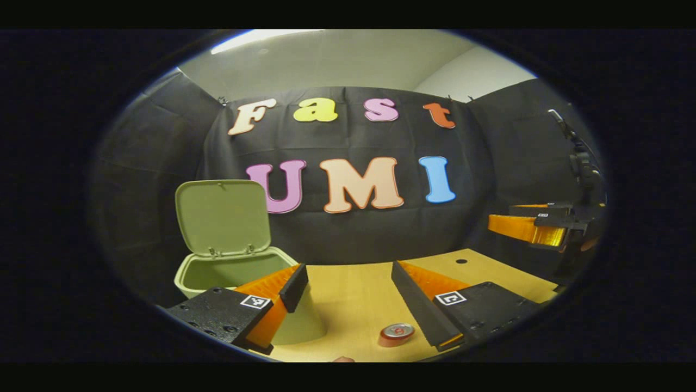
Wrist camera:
- What distance is there between the surface at (381, 197) and the surface at (345, 111)?
- roughly 545 mm
- distance from the surface at (412, 302) to the surface at (337, 300)?
- roughly 565 mm
- Depth to the surface at (295, 197), please.
- roughly 743 mm
- How far does the surface at (380, 91) lie from the point of view of this shot?
- roughly 847 mm
- Would you say the surface at (381, 197) or the surface at (337, 300) is farther from the camera?
- the surface at (381, 197)
- Under 200 mm from the camera, the surface at (412, 302)? (yes/no)
- yes
- What is the distance between the camera and the surface at (493, 182)?
- roughly 752 mm
- The surface at (345, 111) is how far from the camera?
- roughly 807 mm
